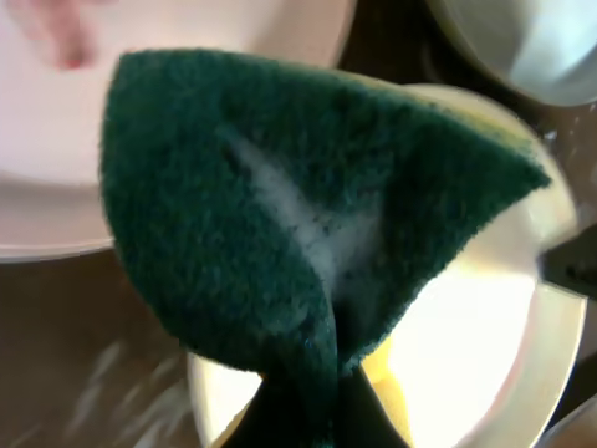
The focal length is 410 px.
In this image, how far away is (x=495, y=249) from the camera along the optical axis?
192mm

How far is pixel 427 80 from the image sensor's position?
0.586 feet

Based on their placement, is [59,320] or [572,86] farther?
[572,86]

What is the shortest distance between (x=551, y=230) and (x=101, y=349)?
212 millimetres

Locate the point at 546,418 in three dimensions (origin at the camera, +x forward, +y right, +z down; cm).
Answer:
(19.2, 12.3, 9.7)

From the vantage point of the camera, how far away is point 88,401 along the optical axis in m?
0.141

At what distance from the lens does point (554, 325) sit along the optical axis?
0.202 meters

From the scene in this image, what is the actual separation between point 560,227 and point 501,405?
0.097m

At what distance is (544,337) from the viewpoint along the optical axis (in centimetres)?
20.3

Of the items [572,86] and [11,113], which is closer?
[11,113]

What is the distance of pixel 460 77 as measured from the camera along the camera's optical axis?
185 mm

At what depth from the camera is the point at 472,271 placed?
18.8cm

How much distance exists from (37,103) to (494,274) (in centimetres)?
19.9

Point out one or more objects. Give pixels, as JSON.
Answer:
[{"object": "green-and-yellow sponge", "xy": [292, 213]}]

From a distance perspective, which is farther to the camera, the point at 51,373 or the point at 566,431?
the point at 566,431

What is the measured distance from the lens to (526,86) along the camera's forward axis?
195mm

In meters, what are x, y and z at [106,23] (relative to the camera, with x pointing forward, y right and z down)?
(0.131, -0.061, -0.064)

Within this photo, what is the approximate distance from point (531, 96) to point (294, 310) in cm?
18.9
